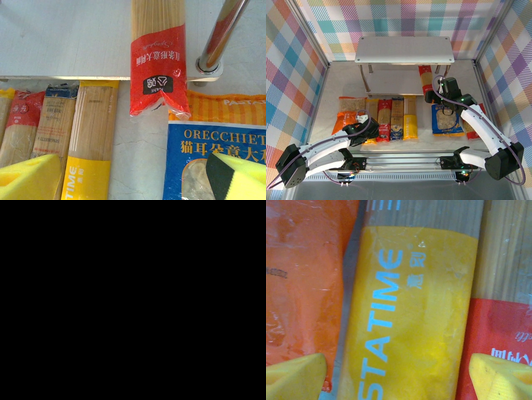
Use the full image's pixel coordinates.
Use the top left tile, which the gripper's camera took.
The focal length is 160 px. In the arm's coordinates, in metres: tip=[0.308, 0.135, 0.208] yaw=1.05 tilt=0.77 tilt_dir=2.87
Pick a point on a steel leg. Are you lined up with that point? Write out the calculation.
Steel leg: pixel (218, 37)
Where the gripper would land if lowered straight down: (160, 152)
Offset right in the picture ≈ 0.070 m
Offset up in the picture ≈ 0.105 m
Picture right, in the arm's axes = (cos(yaw), sin(yaw)) = (cos(1.05), sin(1.05)) = (0.498, 0.867)
Picture up, in the arm's axes = (-sin(yaw), cos(yaw)) = (-0.867, 0.498)
Move = offset right * picture right + offset up * picture up = 0.070 * (0.498, 0.867) + 0.105 * (-0.867, 0.498) = (-0.056, 0.113) m
Target = tip + move = (0.308, 0.135) + (-0.056, 0.113) = (0.252, 0.248) m
Distance to move = sqrt((-0.056)^2 + 0.113^2) = 0.126 m
Lined up (within 0.02 m)? 0.126 >= 0.02, so no
